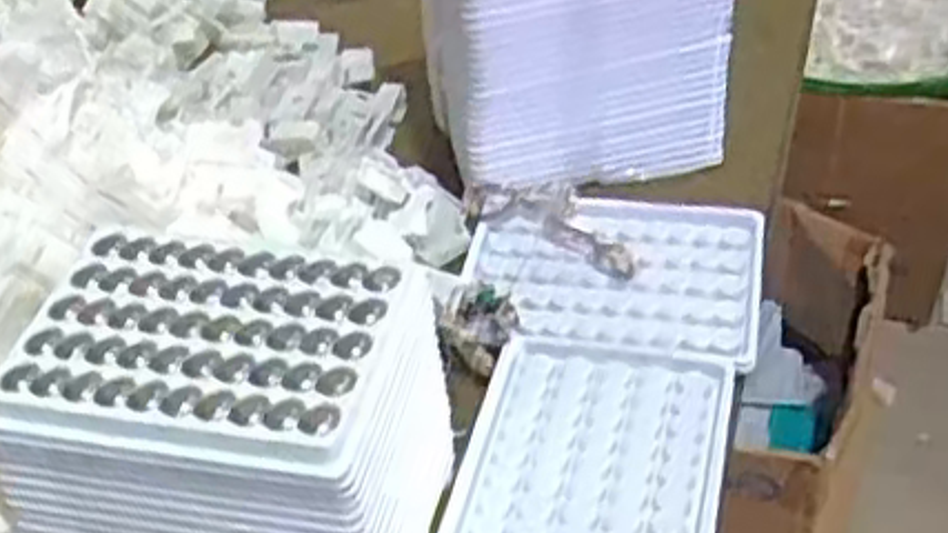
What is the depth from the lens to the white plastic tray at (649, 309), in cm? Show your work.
Opposite edges: (462, 272), (761, 294)
True span across the line of sight ≈ 13.5 cm
Apparent span = √((761 - 462)² + (294 - 272)²) = 300 px
Focal length ≈ 1270 px
Depth = focal length · true span / apparent span = 1270 · 13.5 / 300 = 57.1 cm
